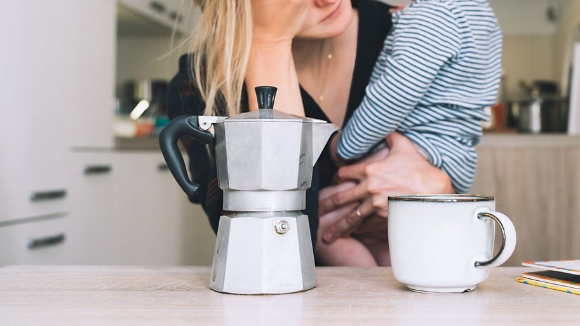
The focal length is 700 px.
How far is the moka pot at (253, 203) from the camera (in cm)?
65.7
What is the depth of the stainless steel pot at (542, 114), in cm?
248.8
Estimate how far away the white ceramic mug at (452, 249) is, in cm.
62.7
